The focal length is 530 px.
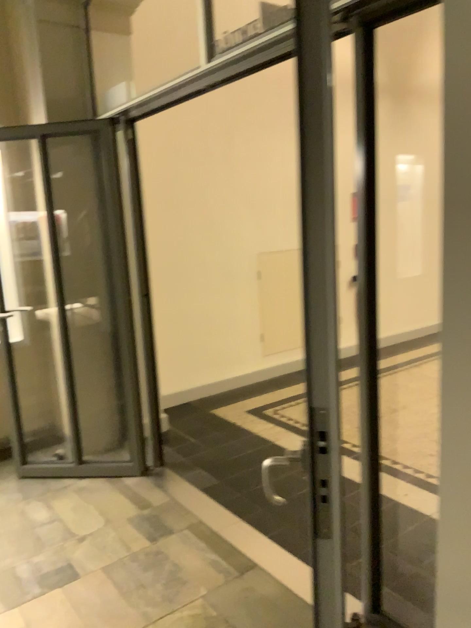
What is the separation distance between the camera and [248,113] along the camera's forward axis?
4723mm

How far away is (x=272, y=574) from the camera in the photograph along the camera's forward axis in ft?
7.48

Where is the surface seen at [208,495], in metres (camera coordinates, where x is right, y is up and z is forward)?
(-0.15, -1.06, 2.96)

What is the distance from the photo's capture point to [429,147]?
154cm

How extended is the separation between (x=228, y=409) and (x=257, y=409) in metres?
0.24

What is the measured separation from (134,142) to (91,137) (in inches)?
42.9

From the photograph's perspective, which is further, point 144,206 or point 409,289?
point 144,206

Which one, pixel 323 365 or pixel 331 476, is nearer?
pixel 323 365

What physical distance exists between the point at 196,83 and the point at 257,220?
2.64m

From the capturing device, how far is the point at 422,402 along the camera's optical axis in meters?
1.65

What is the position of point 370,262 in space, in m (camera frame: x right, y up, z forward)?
(0.25, 0.08, 0.97)

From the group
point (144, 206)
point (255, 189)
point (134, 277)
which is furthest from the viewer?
point (255, 189)

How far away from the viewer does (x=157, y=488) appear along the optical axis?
3.08 metres

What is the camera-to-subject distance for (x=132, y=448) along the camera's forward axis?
3377mm

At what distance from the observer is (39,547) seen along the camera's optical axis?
2586 millimetres

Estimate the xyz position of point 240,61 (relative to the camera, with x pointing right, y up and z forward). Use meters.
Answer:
(0.02, 0.98, 2.10)

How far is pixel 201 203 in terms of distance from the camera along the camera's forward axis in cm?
452

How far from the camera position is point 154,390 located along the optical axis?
3338mm

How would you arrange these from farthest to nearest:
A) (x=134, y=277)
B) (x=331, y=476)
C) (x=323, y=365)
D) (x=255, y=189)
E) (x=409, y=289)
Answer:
(x=255, y=189) > (x=134, y=277) > (x=409, y=289) > (x=331, y=476) > (x=323, y=365)

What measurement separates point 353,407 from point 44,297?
252 centimetres

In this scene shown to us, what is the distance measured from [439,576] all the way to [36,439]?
10.2 feet

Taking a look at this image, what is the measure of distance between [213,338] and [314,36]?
400cm
